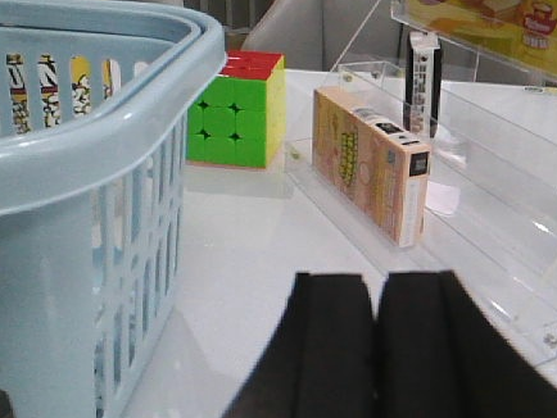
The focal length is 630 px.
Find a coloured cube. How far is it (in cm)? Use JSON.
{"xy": [238, 113], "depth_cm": 58.3}
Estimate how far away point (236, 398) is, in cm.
8.0
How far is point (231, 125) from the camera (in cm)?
58.8
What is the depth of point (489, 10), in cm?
48.4
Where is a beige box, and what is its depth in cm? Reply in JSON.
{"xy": [372, 160], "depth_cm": 49.4}
